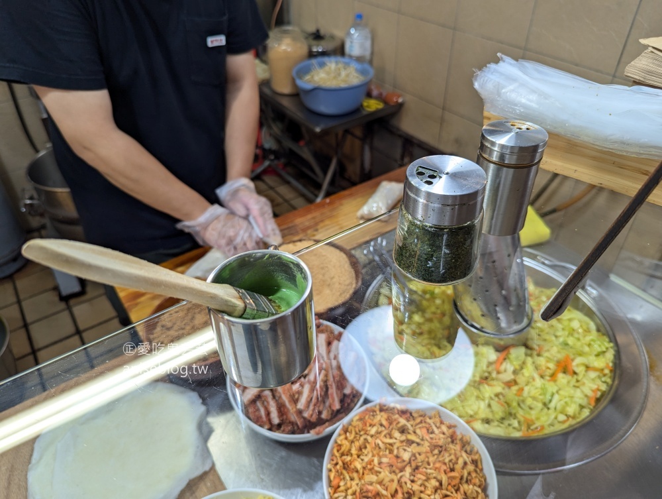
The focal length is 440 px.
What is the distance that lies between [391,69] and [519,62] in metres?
1.47

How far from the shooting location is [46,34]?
3.58ft

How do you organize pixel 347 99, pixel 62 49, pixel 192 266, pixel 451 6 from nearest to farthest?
1. pixel 62 49
2. pixel 192 266
3. pixel 451 6
4. pixel 347 99

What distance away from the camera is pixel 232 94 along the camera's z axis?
1.72 m

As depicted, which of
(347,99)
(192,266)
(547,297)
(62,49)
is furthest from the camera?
(347,99)

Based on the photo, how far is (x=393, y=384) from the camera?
75cm

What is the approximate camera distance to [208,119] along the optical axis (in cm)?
160

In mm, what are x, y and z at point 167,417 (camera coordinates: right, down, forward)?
(-258, 265, 700)

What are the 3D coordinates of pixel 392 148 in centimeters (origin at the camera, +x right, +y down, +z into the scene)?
(36, -59, 261)

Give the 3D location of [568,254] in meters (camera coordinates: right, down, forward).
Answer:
(0.56, 0.01, 1.04)

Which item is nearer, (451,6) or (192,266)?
(192,266)

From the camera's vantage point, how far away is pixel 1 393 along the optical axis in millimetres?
722

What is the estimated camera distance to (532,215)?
3.58 ft

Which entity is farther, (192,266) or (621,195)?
(192,266)

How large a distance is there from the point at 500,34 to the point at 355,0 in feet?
3.31

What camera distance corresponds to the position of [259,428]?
0.69 metres

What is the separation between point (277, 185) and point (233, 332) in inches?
117

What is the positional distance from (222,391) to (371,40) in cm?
223

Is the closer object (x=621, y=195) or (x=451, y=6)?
(x=621, y=195)

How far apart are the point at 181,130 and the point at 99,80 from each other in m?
0.35

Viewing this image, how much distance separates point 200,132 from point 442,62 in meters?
1.17

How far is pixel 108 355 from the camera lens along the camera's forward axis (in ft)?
2.53

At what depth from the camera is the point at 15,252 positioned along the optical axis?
275 cm
